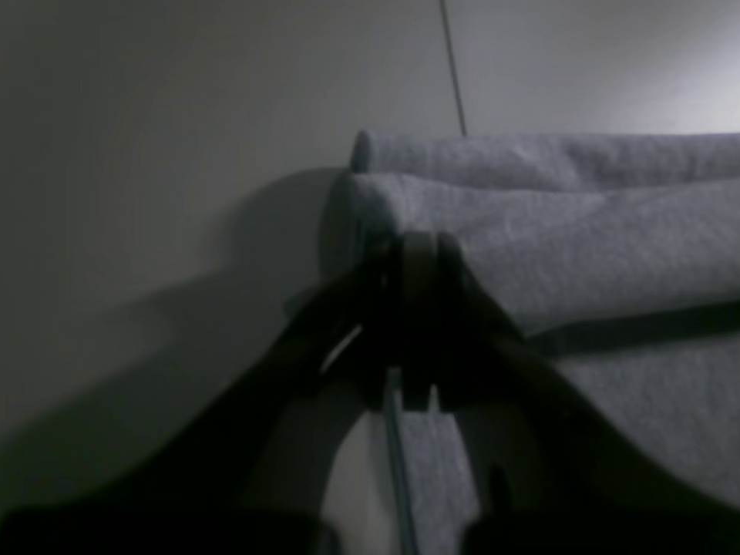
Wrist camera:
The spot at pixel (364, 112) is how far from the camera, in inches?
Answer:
5.6 inches
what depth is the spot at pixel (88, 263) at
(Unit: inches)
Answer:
5.1 inches
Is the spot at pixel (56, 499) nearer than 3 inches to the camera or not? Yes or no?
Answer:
No
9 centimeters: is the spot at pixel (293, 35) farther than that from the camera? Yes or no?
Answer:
Yes
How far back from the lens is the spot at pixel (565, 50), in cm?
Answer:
15.1 centimeters
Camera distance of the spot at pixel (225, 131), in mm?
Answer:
138 millimeters
